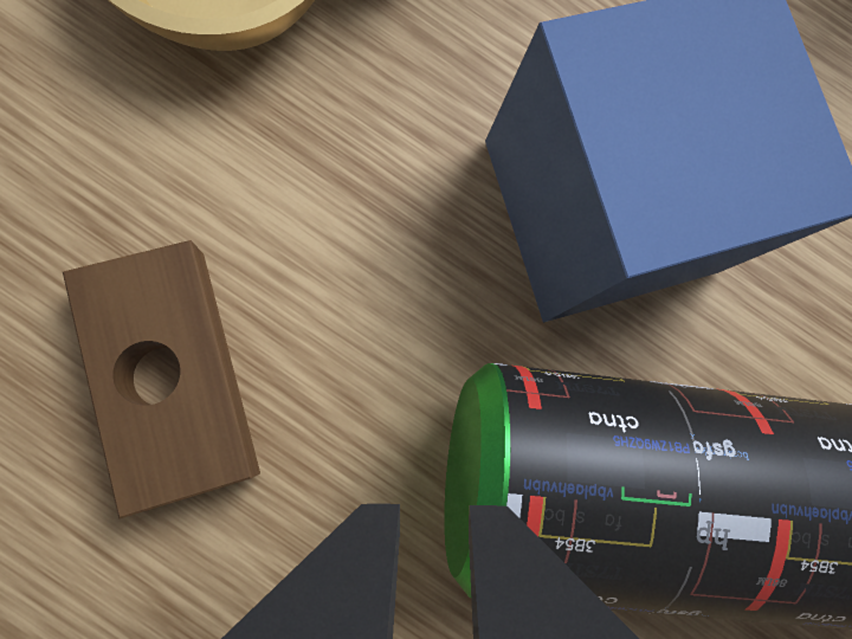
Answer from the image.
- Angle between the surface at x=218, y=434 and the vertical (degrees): 90
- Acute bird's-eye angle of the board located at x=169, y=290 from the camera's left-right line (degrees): 73
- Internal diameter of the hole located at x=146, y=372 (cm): 1.6
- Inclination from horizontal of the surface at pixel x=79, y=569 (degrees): 0
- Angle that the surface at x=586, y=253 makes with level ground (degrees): 90
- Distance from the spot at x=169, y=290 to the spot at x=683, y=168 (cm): 12.4
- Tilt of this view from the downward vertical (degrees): 11
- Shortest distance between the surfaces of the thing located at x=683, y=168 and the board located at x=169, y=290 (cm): 8.7
